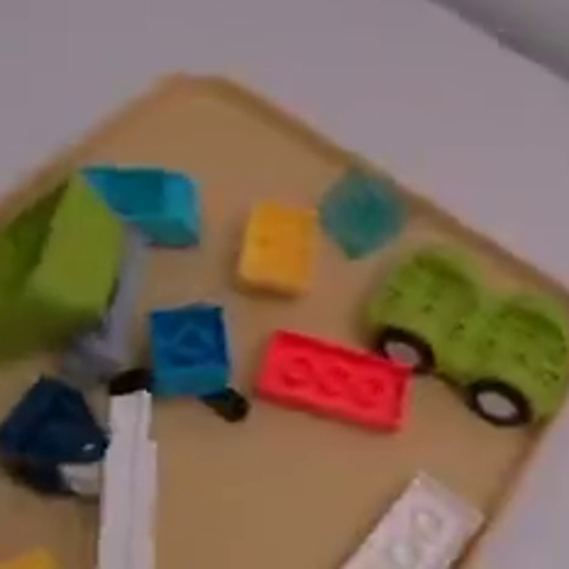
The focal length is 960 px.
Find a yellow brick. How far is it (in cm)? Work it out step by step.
Pixel: (277, 247)
Edge pixels: (240, 242), (314, 256)
Apparent size = √((314 − 240)² + (256 − 242)²) = 75 px
Physical size ≈ 3.5 cm
Depth = focal length × physical size ÷ apparent size = 960 × 3.5 ÷ 75 = 44.8 cm
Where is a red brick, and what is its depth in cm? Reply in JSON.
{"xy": [330, 379], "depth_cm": 42.2}
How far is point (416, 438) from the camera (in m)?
0.423
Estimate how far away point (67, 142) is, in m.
0.487
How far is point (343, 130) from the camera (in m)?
0.541
